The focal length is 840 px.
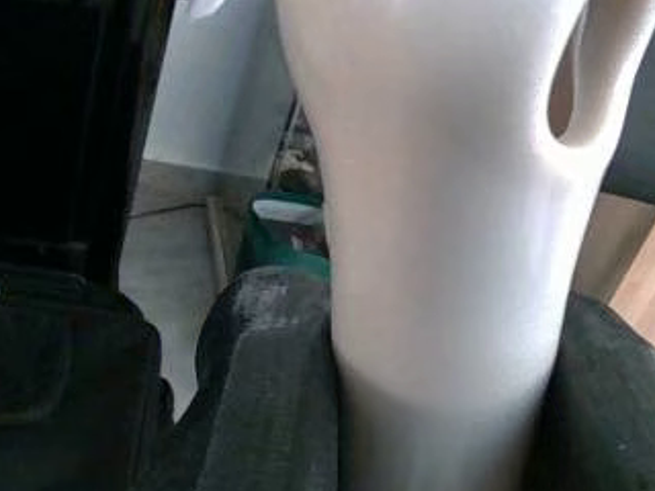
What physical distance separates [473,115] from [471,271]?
12 mm

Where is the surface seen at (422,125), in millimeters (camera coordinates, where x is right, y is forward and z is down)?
(7, 59, -9)

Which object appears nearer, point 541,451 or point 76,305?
point 541,451

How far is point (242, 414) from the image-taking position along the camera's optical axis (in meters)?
0.068

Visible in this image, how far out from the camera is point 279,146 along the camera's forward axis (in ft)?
4.122

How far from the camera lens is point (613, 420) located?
2.57 inches

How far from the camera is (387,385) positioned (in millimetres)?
71

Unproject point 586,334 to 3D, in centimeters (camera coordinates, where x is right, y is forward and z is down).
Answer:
(2.4, 7.6, 0.8)

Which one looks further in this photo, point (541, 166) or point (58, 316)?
point (58, 316)

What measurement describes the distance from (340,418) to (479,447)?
0.043 ft

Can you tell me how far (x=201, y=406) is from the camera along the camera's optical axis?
2.82 inches

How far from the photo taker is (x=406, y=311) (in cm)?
6.7

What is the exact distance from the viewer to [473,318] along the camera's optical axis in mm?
66

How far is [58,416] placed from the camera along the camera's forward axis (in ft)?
2.679

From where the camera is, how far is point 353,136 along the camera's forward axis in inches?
2.47

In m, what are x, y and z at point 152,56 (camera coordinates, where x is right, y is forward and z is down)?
(-0.184, 0.892, -0.201)

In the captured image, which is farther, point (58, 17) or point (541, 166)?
point (58, 17)
